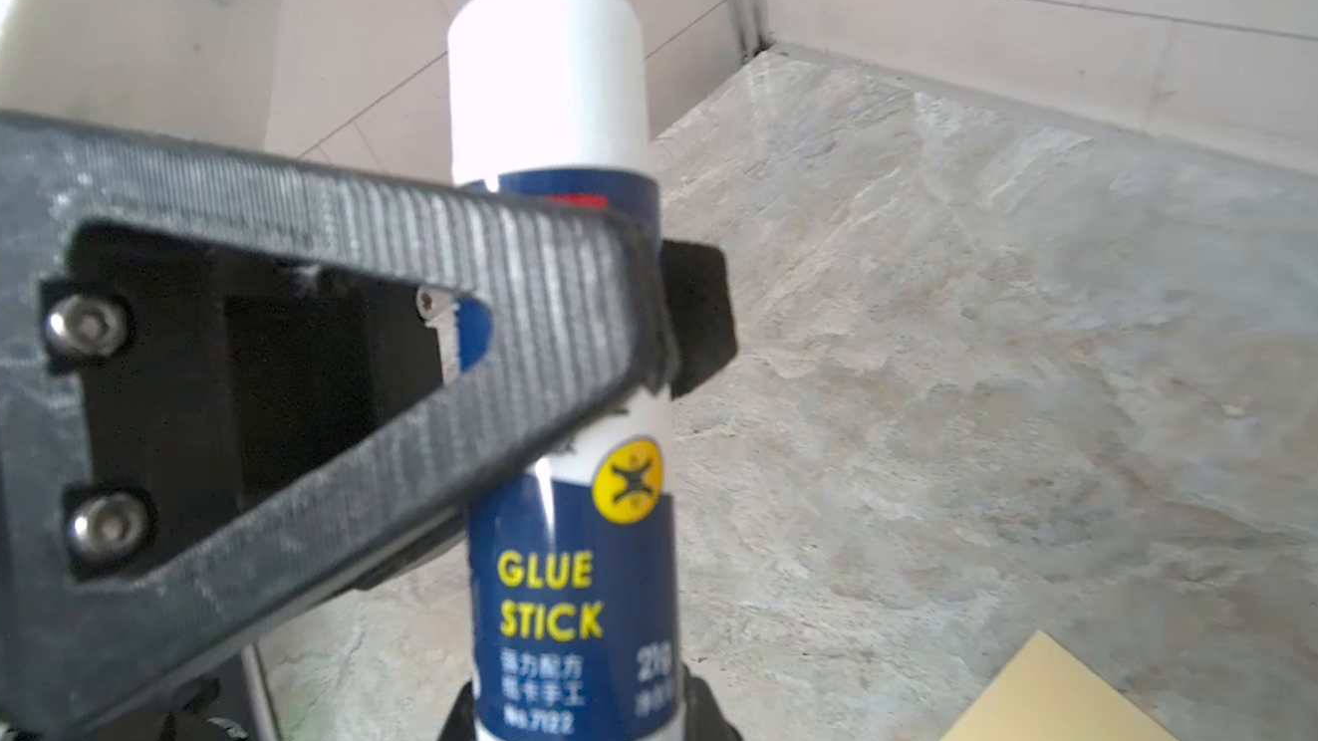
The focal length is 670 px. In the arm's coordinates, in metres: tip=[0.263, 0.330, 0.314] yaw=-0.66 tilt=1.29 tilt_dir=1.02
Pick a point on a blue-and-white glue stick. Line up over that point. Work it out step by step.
Blue-and-white glue stick: at (574, 536)
Where the gripper would land: (581, 721)
Gap right in the image ≈ 0.013 m
Gap up in the image ≈ 0.003 m
Image right, in the arm's axes = (cos(yaw), sin(yaw)) = (cos(-0.66), sin(-0.66)) = (0.790, -0.613)
Image up, in the arm's axes = (-sin(yaw), cos(yaw)) = (0.613, 0.790)
Move = gap right × image right + gap up × image up = 0.013 × (0.790, -0.613) + 0.003 × (0.613, 0.790) = (0.012, -0.006) m
New position = tip + move = (0.263, 0.330) + (0.012, -0.006) = (0.275, 0.324) m
Length of the move = √(0.012² + (-0.006)²) = 0.013 m
Lined up already (within 0.02 m)? 0.013 < 0.02, so yes
